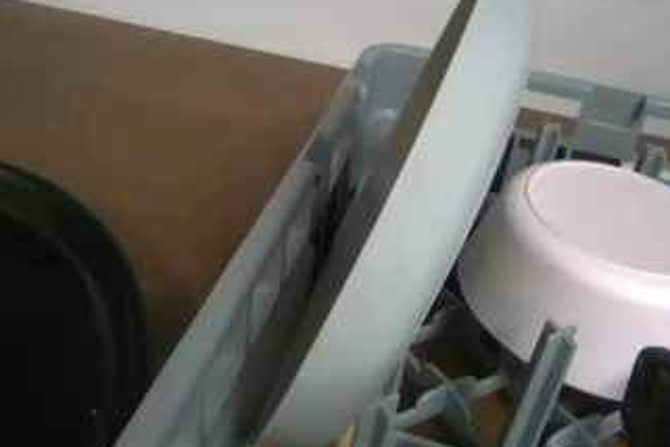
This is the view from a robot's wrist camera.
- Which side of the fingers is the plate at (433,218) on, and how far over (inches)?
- right 1.3in
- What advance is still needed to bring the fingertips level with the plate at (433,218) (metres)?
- approximately 0.060m
